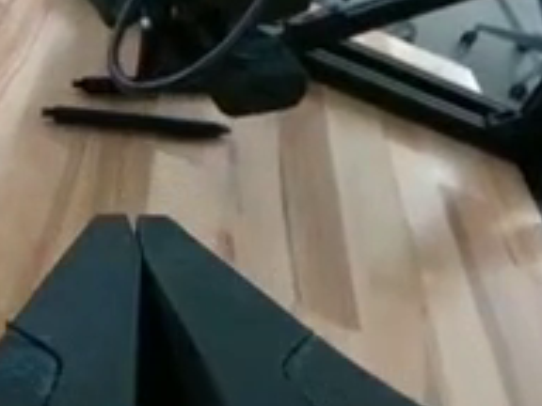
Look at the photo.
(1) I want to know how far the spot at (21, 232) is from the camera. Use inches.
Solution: 18.3
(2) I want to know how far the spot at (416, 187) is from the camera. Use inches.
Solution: 28.3
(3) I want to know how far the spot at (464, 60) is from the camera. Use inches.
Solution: 143.1
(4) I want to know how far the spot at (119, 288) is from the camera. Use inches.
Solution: 3.3
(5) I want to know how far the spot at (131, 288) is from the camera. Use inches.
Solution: 3.3
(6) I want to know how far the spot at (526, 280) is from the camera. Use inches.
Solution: 26.9
